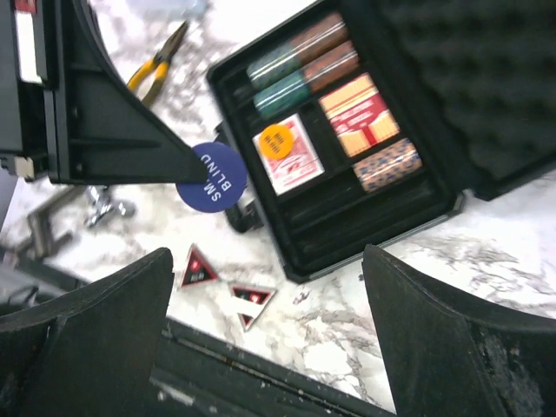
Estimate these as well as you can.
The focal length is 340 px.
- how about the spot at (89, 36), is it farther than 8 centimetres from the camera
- yes
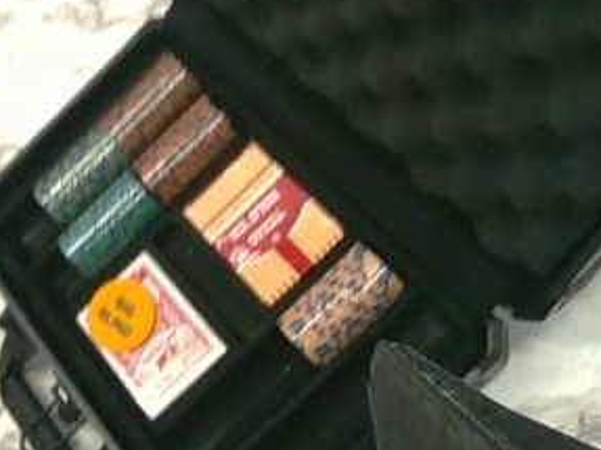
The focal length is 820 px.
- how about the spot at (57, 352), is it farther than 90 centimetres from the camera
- no
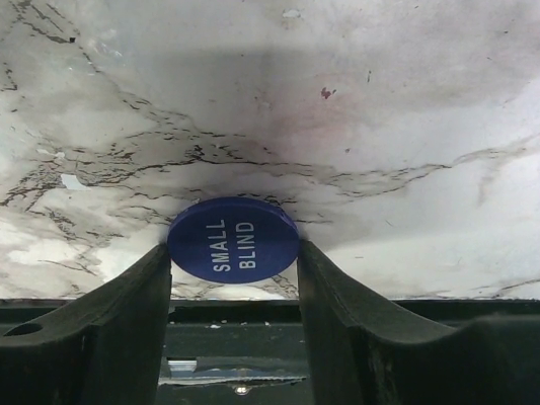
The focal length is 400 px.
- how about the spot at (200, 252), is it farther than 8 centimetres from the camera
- yes
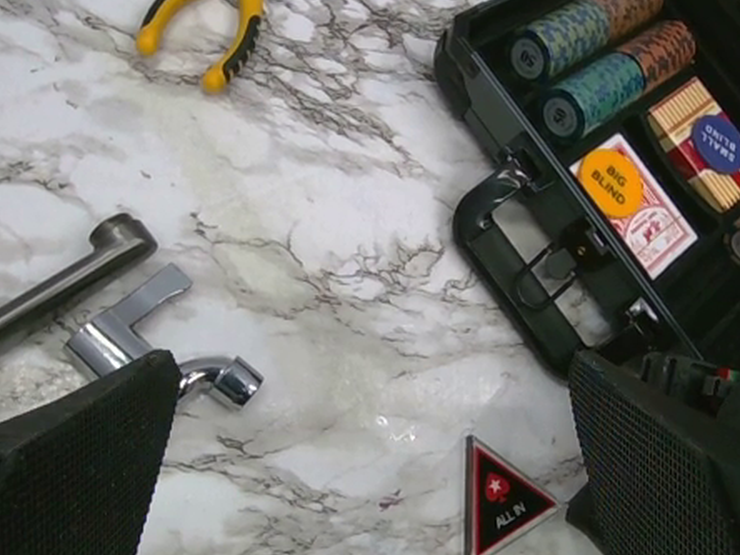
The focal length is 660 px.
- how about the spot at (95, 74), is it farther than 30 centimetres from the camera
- yes
